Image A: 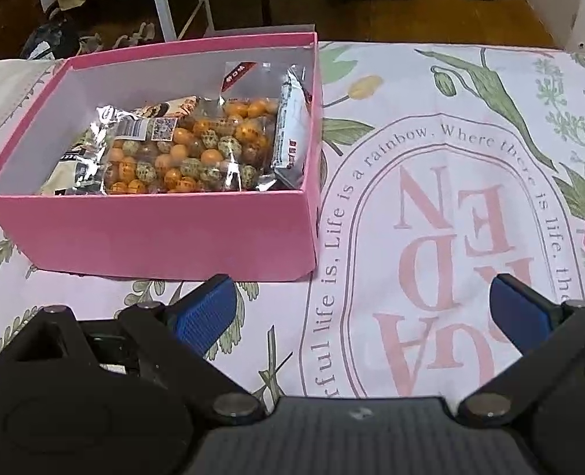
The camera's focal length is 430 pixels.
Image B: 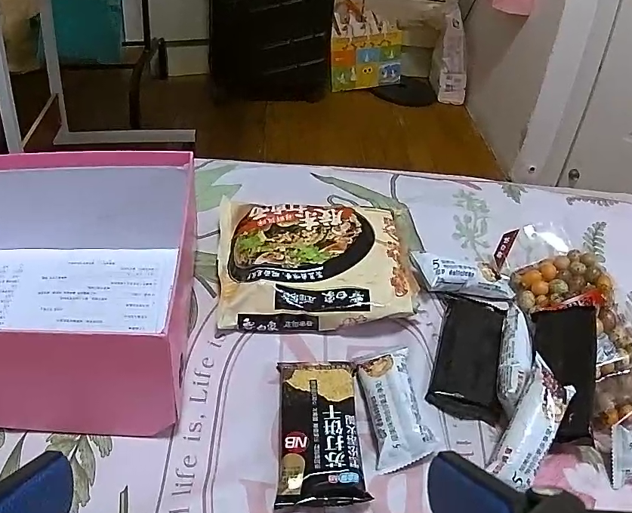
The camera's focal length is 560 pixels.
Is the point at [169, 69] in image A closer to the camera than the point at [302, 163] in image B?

yes

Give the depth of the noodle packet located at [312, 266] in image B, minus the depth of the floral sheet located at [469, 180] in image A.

3.6 in

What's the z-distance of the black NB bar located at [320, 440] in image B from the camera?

14.6 in

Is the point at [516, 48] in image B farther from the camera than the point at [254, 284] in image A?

yes

